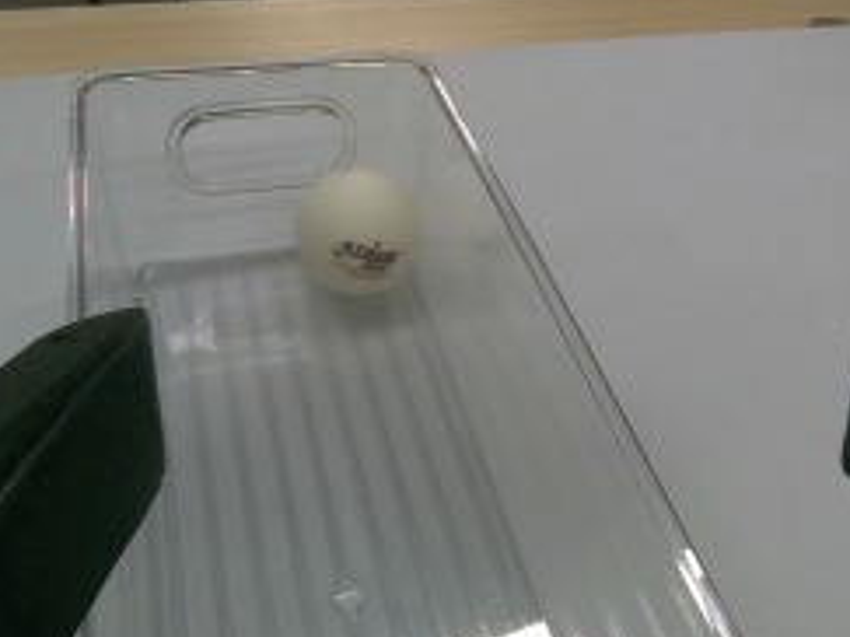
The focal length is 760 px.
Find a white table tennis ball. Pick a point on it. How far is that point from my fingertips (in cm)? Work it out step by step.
Where the fingertips would meet: at (491, 341), depth ≈ 11.4 cm
White table tennis ball: at (358, 215), depth ≈ 22.9 cm
Forward = object depth − fingertip depth = 22.9 − 11.4 = 11.5 cm
Right of the fingertips ≈ -3.0 cm
Down from the fingertips ≈ -3.0 cm
Total distance = √(forward² + right² + down²) = √(11.5² + (-3.0)² + (-3.0)²) = 12.3 cm
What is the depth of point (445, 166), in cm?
22.2
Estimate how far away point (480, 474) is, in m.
0.22
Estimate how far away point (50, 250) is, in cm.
25.9
